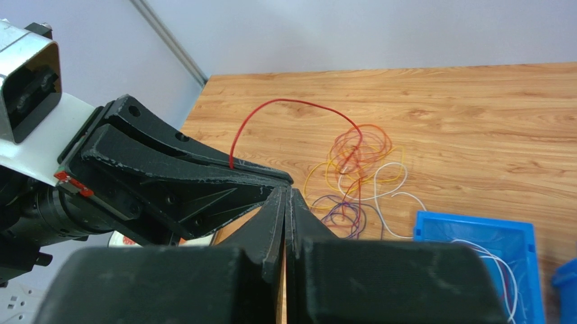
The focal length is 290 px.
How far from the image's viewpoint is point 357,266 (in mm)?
32

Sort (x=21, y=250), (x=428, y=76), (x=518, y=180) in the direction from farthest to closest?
(x=428, y=76)
(x=518, y=180)
(x=21, y=250)

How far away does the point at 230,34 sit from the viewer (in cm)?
88.5

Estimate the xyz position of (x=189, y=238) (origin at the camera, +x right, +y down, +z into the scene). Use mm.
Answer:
(-68, 55, 206)

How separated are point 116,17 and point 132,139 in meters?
0.88

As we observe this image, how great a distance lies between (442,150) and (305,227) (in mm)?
630

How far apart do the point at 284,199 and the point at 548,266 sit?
56.5cm

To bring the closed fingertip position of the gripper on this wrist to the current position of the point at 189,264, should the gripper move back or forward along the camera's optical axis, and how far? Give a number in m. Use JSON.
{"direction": "back", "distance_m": 0.117}

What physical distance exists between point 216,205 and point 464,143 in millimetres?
599

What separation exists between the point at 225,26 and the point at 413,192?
0.69 meters

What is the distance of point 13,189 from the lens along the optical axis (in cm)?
18.3

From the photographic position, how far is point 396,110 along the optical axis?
2.364 ft

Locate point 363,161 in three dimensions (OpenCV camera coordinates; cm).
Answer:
(18.5, 0.2, 68.2)

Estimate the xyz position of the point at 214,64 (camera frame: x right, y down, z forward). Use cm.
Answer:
(-25.1, -34.7, 104.3)

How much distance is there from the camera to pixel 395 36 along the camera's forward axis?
27.74 inches

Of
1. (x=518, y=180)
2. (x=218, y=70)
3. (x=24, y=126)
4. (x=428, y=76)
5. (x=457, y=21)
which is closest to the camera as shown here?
(x=24, y=126)

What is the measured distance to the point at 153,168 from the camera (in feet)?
0.54

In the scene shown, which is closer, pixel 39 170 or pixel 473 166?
pixel 39 170

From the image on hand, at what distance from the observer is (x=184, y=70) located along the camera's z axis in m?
1.06

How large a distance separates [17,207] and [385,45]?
769 mm

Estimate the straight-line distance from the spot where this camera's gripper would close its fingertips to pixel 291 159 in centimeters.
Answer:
61.4

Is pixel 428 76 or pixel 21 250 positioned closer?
pixel 21 250

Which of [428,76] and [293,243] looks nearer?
[293,243]

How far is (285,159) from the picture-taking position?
2.527ft

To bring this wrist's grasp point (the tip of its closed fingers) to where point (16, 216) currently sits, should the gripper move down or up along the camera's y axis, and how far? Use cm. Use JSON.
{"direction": "down", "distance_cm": 2.1}

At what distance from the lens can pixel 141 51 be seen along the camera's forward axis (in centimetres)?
91.1

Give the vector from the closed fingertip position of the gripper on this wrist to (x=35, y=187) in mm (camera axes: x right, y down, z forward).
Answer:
(-170, 1, 47)
